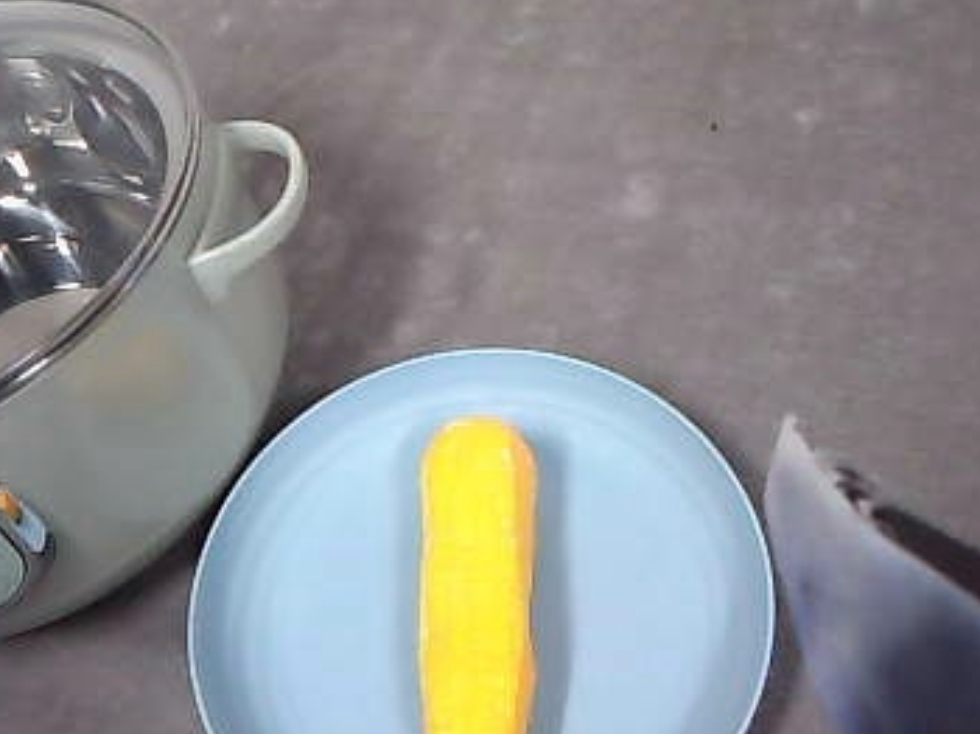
Prompt: For alignment with the plate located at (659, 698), how should the TCP move across and up or down in its own frame in millimetres? Roughly is fine.
Response: right: 103 millimeters, down: 214 millimeters

Prompt: How far ahead, along the approach direction, is the corn from the gripper fingers in millimetres? Roughly is fine.
Response: about 224 millimeters

Prompt: how much sideways and how much vertical for the gripper to target the corn
Give it in millimetres. Roughly is fine.
Response: right: 44 millimeters, down: 188 millimeters

Prompt: Which way is the lidded steamer from the fingertips, left or right, and how far in millimetres? Roughly is fine.
Response: left: 72 millimeters

